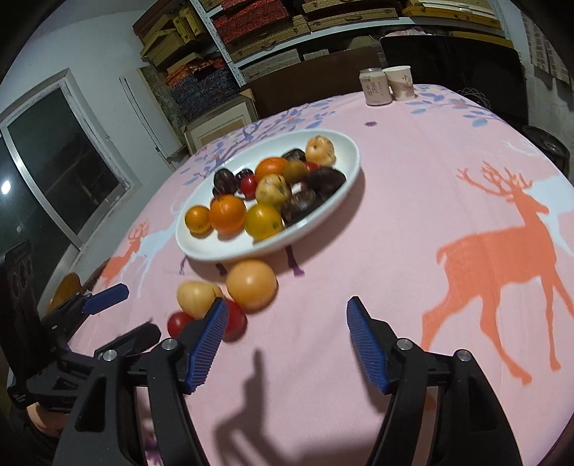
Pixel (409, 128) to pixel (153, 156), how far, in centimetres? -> About 161.9 centimetres
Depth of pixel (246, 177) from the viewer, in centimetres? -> About 28.2 centimetres
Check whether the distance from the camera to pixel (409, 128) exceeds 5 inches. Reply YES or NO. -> YES
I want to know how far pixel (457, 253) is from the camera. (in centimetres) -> About 13.7 centimetres
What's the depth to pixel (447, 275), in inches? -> About 5.1 inches
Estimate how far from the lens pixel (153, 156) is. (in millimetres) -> About 1299 millimetres
